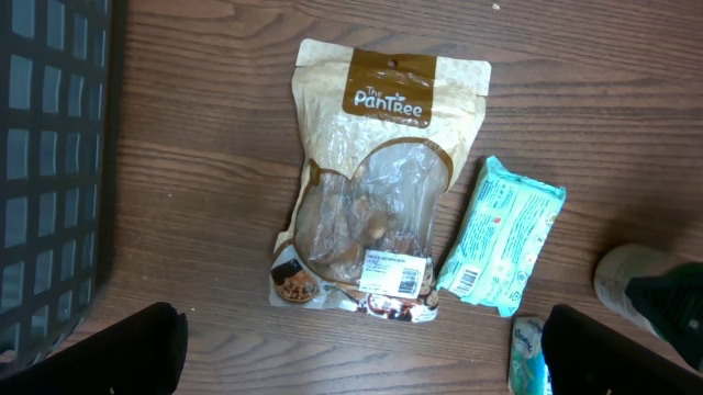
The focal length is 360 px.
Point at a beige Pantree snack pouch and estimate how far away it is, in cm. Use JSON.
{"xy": [391, 108], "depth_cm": 28.0}
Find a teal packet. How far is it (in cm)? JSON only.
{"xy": [516, 203], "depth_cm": 29.2}
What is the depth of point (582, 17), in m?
0.306
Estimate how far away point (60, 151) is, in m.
0.215
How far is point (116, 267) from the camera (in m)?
0.318
